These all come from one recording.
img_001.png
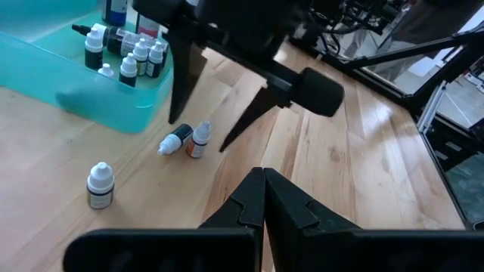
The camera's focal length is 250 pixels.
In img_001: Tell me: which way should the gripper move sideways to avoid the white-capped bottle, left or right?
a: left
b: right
b
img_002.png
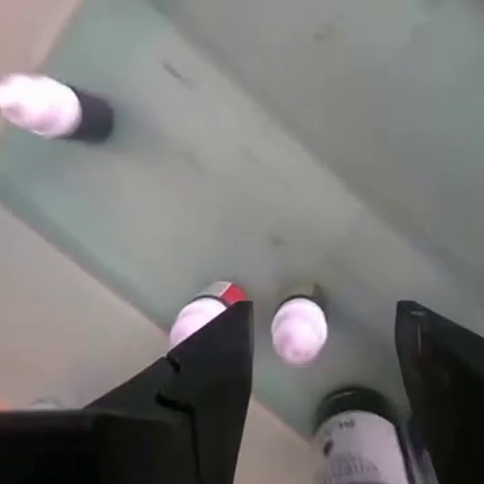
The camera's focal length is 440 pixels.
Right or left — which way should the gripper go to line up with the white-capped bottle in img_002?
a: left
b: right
a
